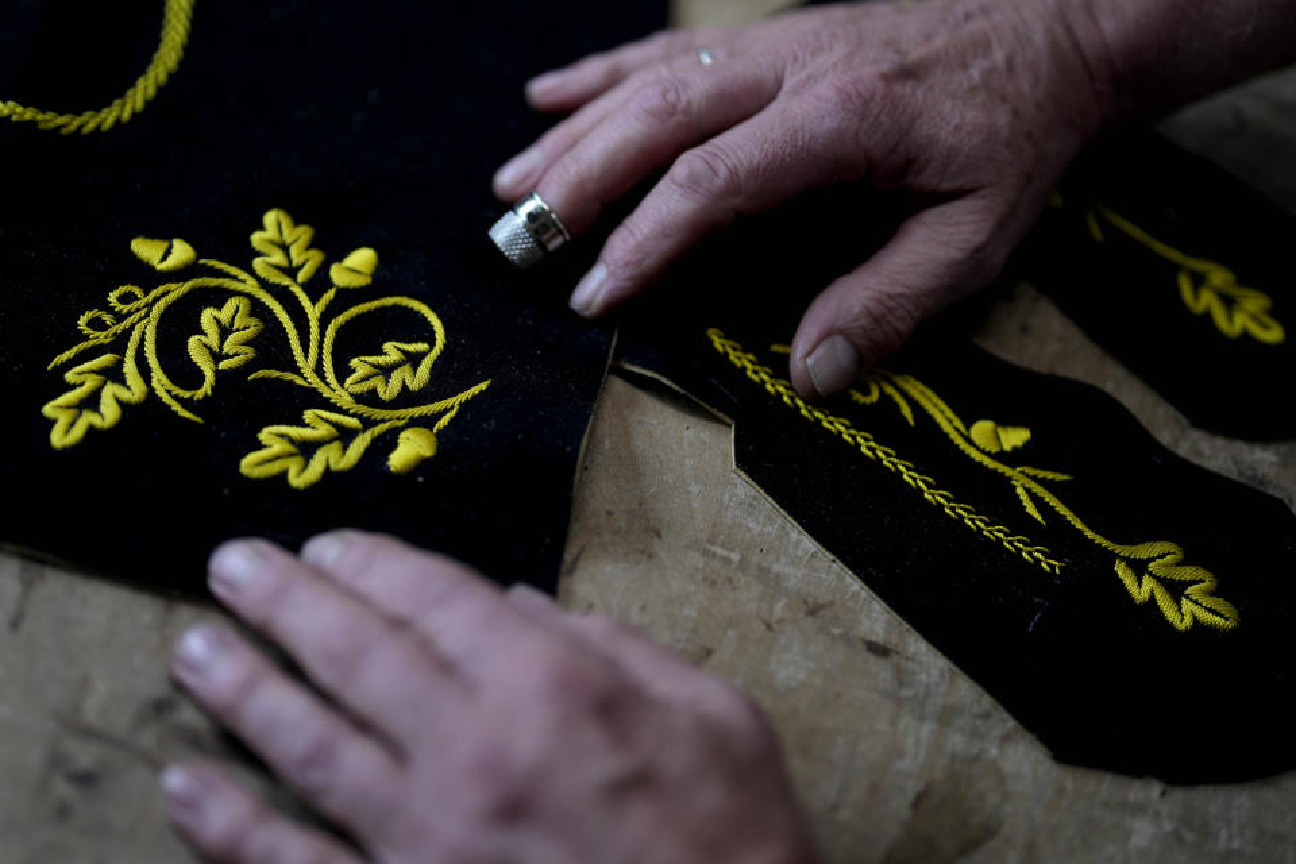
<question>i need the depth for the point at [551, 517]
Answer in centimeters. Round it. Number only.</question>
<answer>29</answer>
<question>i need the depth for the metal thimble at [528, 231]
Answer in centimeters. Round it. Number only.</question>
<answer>33</answer>
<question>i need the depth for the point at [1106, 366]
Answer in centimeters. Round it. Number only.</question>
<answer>36</answer>
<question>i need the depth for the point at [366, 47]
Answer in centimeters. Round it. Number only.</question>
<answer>37</answer>
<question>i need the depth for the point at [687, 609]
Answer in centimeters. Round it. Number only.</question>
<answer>29</answer>
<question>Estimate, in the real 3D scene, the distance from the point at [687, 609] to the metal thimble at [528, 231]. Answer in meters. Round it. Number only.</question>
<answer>0.11</answer>
